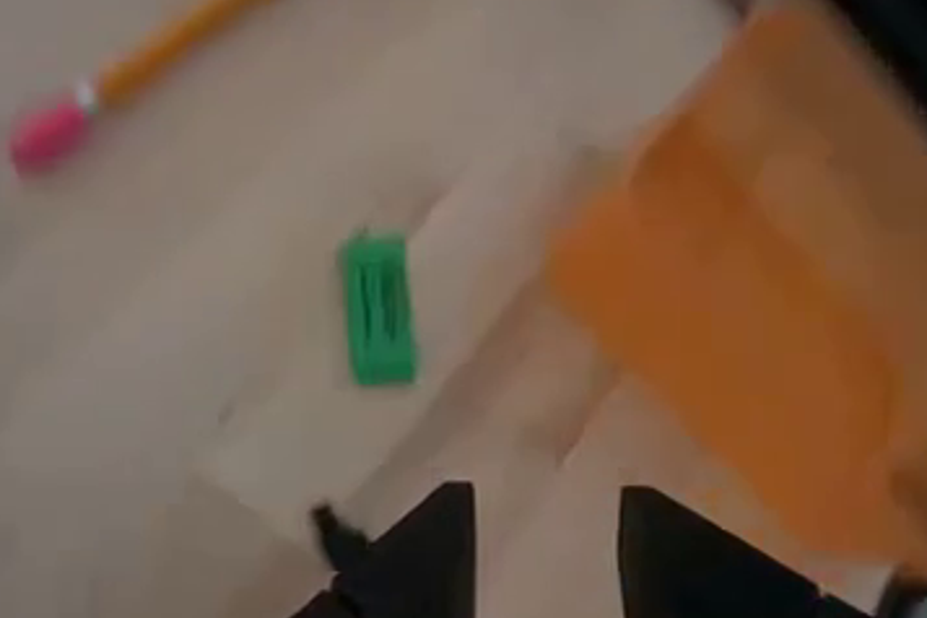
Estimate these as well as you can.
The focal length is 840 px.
shift to point the gripper at the yellow pencil @ [48, 136] (centimeters): left 13.6, up 4.0
the yellow pencil @ [48, 136] depth along approach from the gripper tips (centimeters): 15.5
